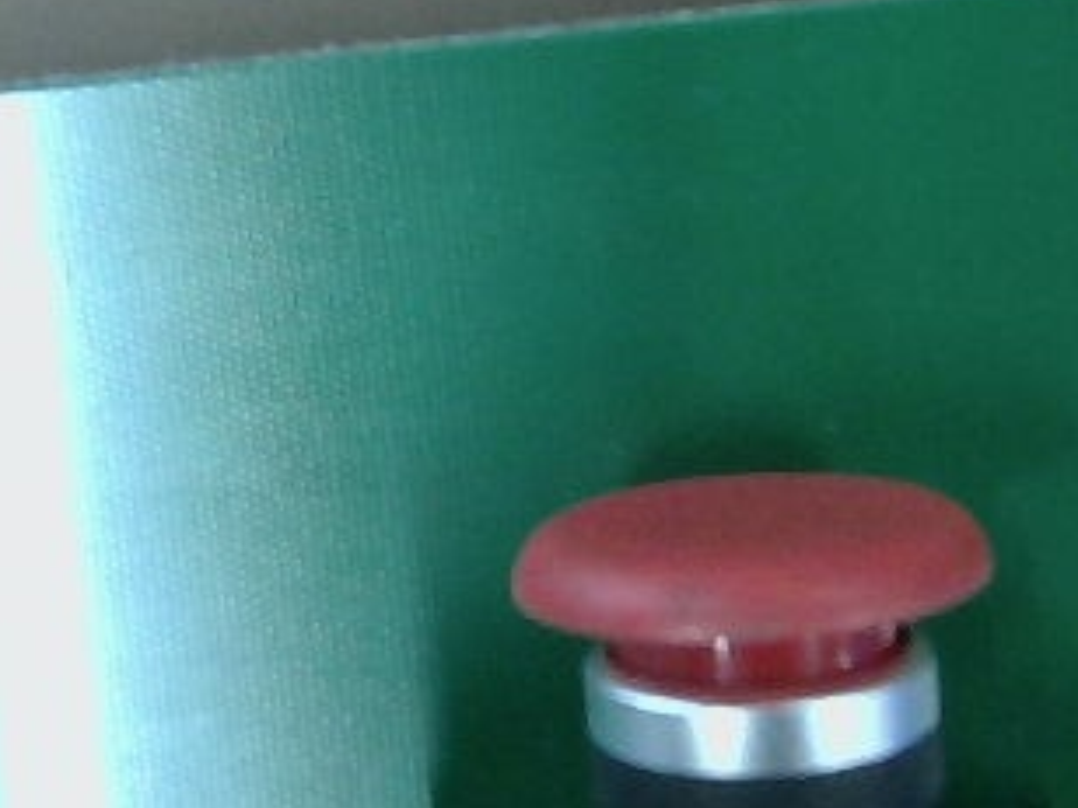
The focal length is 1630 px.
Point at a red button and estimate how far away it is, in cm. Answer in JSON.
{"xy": [775, 578], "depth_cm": 13.1}
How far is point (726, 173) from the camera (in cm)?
15.4
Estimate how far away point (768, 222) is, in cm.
15.4
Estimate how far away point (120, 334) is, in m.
0.160
